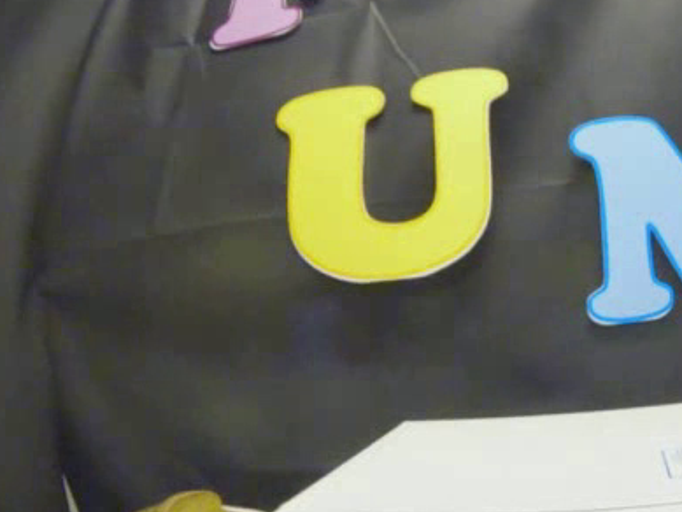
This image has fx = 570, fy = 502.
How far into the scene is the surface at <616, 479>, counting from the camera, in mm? 321
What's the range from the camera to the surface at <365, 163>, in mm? 829
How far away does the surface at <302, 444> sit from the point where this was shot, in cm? 77.7
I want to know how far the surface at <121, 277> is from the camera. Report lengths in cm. 91.4
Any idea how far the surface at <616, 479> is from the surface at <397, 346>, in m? 0.447
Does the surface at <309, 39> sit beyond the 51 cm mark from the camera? Yes
